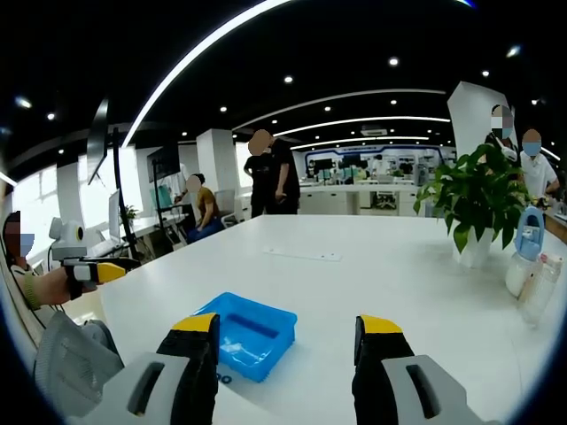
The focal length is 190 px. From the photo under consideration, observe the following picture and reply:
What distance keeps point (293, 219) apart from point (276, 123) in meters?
4.25

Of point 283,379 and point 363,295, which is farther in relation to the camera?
point 363,295

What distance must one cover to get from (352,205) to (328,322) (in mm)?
2728

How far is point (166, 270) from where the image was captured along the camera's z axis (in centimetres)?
57.7

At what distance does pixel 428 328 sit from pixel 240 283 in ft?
1.48

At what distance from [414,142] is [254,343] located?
20.546ft

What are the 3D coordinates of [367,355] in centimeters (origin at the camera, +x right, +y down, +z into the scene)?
(3.4, 5.4, 5.9)

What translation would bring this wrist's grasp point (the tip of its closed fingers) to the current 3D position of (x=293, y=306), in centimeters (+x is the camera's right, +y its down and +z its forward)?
(1.2, 10.5, 23.8)

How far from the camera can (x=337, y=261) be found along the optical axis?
0.54 metres

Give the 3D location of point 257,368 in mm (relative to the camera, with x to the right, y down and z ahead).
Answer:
(-35, 173, 177)

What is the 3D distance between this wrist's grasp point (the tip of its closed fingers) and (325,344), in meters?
0.19

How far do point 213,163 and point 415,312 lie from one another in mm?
4047

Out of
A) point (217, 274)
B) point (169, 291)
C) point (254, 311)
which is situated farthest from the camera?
point (217, 274)

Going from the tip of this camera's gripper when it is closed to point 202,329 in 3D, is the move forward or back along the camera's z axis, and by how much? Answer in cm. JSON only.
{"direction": "back", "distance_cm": 4.8}

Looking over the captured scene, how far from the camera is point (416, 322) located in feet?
0.80

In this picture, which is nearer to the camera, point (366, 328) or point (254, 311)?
point (366, 328)

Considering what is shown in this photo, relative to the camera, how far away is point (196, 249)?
0.78 m

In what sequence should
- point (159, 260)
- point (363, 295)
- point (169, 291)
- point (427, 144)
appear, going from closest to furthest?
point (363, 295), point (169, 291), point (159, 260), point (427, 144)

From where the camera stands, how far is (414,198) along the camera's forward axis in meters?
2.04

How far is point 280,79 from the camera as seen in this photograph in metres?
2.36

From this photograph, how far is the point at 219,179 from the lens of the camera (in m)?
3.74

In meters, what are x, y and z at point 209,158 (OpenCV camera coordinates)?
(-1.647, -1.477, 3.601)

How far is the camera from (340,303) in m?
0.35

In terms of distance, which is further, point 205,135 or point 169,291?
point 205,135

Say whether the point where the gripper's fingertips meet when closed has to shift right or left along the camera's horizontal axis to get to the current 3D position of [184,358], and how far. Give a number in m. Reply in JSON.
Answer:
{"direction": "left", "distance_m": 0.045}

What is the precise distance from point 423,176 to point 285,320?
3.18 m

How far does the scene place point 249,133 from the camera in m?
4.77
